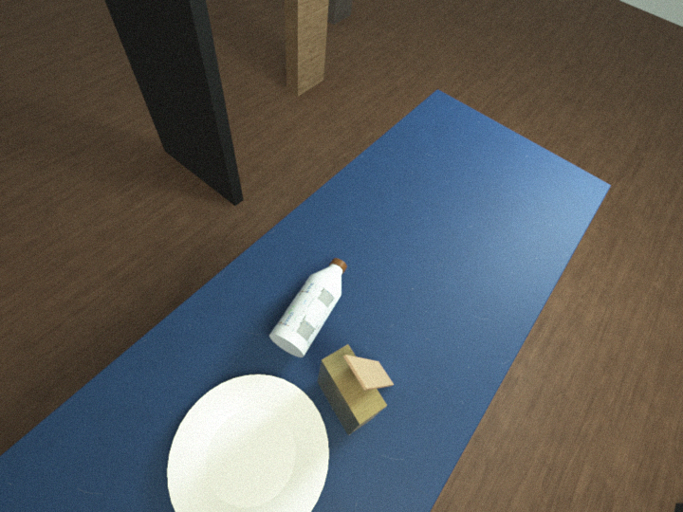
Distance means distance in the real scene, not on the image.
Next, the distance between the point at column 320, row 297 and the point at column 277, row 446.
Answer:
about 8.9 in
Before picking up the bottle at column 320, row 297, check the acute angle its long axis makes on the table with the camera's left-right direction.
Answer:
about 61°
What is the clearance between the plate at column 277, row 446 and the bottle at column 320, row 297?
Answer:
about 1.7 in
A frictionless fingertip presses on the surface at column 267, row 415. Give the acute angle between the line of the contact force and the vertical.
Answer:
about 1°
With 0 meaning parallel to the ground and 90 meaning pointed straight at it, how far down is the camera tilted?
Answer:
about 58°
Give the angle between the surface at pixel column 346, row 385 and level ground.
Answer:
about 0°
